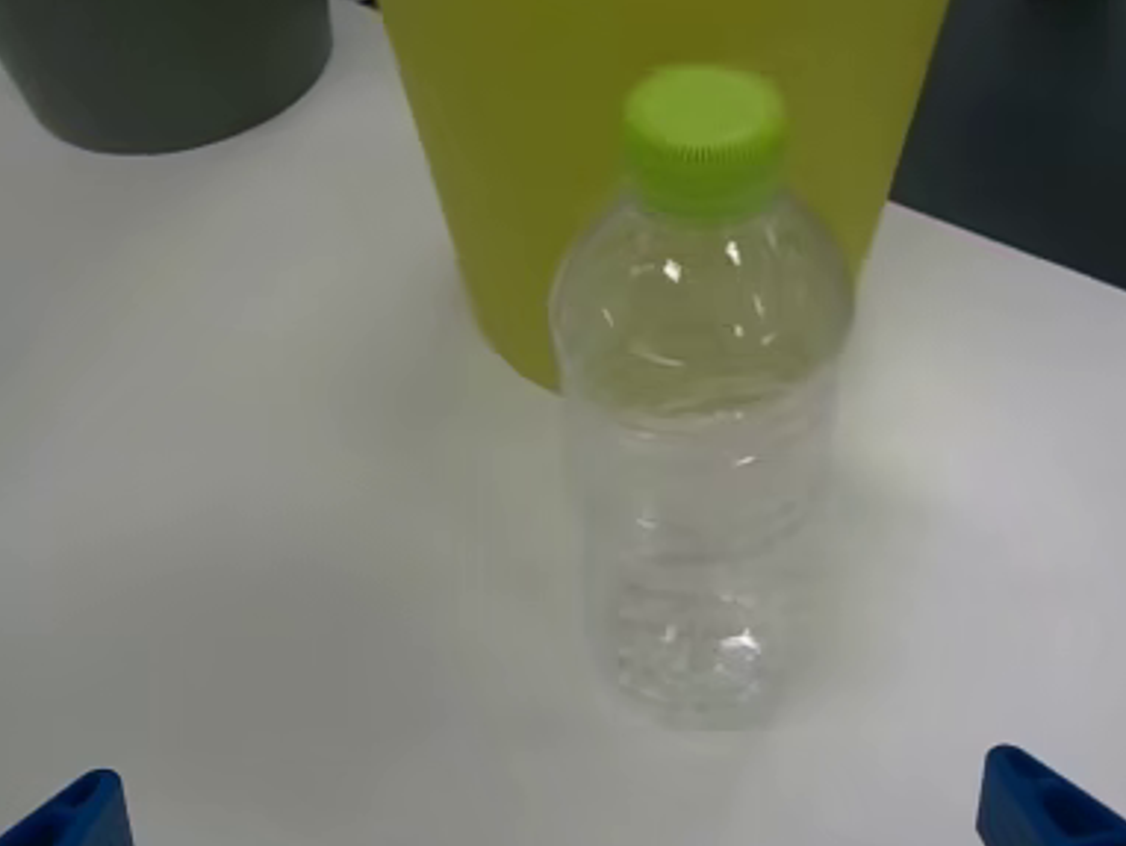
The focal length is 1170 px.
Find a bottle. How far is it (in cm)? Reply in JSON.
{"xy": [697, 352], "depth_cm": 22.7}
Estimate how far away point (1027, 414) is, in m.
0.419
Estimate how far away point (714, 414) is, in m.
0.235
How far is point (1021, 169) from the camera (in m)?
1.684
